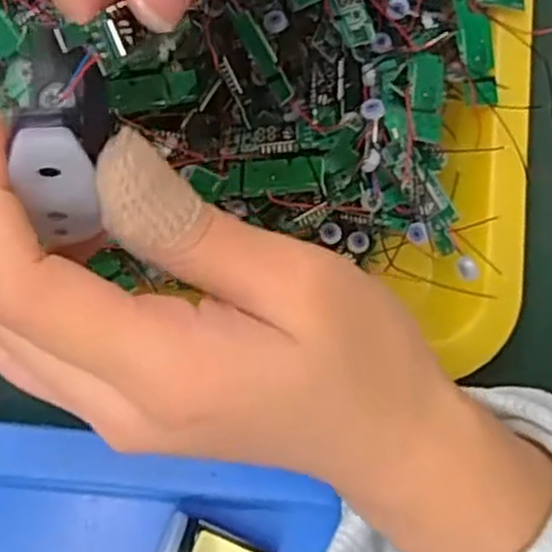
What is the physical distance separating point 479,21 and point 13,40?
17.5cm

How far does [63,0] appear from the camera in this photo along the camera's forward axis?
0.475ft

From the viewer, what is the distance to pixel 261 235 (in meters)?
0.165

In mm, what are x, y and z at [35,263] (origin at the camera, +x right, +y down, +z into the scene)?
(-46, -3, 138)

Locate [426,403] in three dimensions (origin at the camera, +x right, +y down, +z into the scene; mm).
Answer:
(34, 28, 185)

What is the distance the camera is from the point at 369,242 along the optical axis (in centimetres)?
29.1

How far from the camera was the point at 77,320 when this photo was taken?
0.456 feet

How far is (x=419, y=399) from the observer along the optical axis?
0.185m

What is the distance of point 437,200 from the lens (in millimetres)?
255

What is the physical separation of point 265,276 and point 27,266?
4.9 centimetres

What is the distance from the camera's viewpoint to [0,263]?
0.445 ft

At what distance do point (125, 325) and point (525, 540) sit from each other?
116 millimetres

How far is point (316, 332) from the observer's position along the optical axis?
158 millimetres

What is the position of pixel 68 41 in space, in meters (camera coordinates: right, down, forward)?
(-0.042, -0.048, 0.141)

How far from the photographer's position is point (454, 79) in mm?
289
